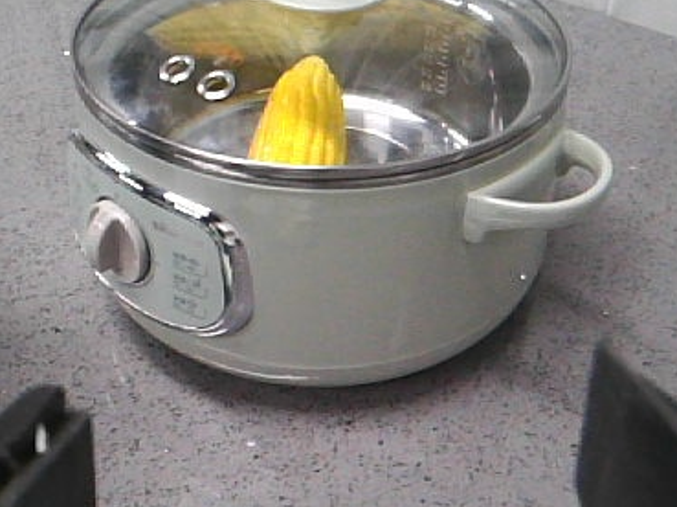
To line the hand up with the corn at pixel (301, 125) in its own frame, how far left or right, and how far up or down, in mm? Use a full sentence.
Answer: In the tool frame, pointing the fingers straight at the corn at pixel (301, 125) calls for a shift of 12 millimetres to the left and 57 millimetres down.
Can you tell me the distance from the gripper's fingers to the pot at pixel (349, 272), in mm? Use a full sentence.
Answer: The gap from the gripper tips to the pot at pixel (349, 272) is around 252 millimetres.
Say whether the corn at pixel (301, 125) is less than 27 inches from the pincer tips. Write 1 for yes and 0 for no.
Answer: 1
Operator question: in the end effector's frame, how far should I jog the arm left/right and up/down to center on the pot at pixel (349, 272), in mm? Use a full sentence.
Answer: The alignment correction needed for the pot at pixel (349, 272) in the gripper's own frame is 10 millimetres to the right and 88 millimetres down.
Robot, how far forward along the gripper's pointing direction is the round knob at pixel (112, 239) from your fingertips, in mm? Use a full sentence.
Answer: Measured along the approach axis, the fingertips are short of the round knob at pixel (112, 239) by 260 millimetres.
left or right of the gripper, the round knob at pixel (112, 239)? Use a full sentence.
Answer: Relative to the end effector, the round knob at pixel (112, 239) falls on the left.
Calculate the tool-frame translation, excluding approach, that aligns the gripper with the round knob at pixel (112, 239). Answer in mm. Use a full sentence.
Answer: The sideways and vertical offset from the gripper's axis to the round knob at pixel (112, 239) is 92 millimetres to the left and 84 millimetres down.
